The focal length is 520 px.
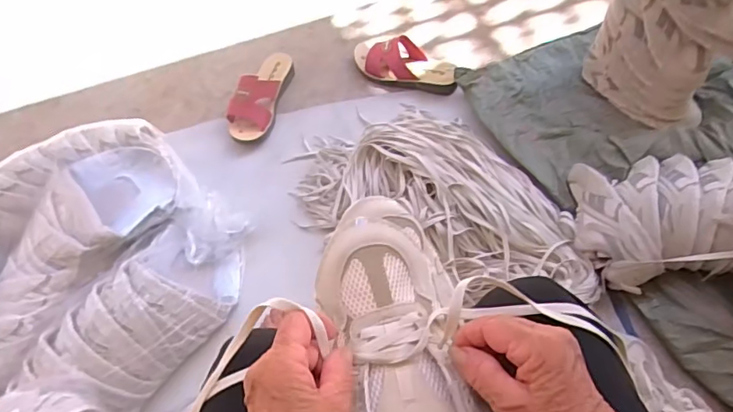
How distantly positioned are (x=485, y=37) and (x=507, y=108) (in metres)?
0.258

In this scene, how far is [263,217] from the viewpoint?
3.153ft

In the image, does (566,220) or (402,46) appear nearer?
(566,220)

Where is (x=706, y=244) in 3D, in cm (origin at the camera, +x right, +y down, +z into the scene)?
(50.4, 5.7, 77.8)

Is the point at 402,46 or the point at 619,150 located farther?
the point at 402,46

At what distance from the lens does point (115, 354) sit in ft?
2.358

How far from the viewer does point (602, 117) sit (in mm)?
1024

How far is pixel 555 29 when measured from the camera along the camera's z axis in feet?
3.828

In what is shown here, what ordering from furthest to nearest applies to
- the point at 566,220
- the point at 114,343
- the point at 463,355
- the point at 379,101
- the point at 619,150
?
the point at 379,101 → the point at 619,150 → the point at 566,220 → the point at 114,343 → the point at 463,355

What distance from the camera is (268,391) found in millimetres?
309

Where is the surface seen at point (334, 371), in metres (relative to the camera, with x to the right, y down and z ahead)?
(-0.020, 0.106, 0.337)

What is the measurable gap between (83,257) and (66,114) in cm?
58.2

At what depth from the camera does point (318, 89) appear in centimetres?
113.3

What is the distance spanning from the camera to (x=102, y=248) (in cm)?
76.5

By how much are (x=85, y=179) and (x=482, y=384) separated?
761 millimetres

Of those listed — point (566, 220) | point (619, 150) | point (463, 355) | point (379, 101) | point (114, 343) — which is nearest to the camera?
point (463, 355)

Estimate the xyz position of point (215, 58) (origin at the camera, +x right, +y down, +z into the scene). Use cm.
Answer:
(-36.1, -35.2, 125.5)

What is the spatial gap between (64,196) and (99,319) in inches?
8.70

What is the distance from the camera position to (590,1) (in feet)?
4.008

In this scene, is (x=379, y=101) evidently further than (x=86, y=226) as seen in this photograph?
Yes

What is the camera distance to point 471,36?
46.99 inches

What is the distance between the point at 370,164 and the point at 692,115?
0.625 m

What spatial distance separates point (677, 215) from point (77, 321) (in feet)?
2.842
